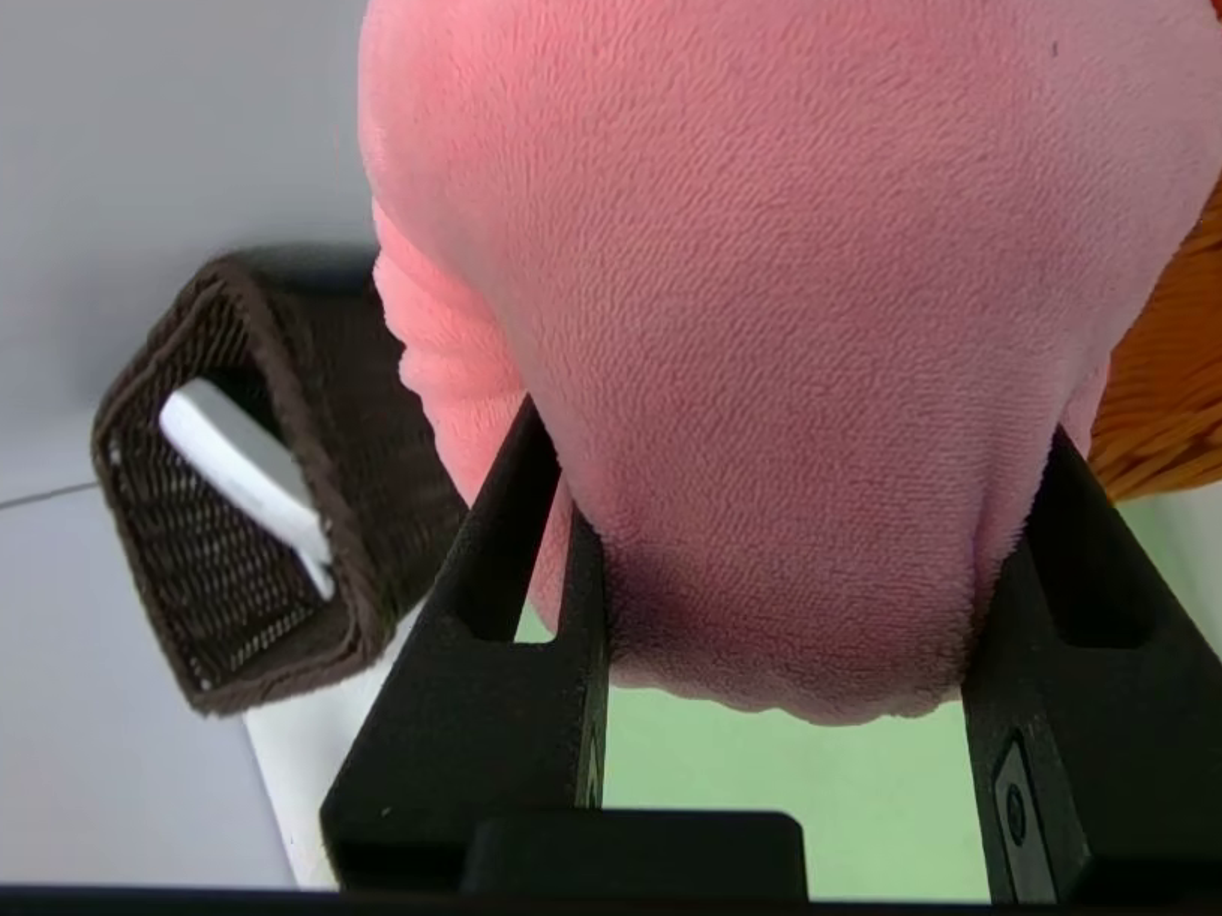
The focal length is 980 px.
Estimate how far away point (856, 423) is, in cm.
8.1
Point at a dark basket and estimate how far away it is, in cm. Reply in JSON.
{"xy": [297, 348], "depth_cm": 42.8}
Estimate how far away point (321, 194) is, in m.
0.412
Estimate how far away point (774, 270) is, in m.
0.077
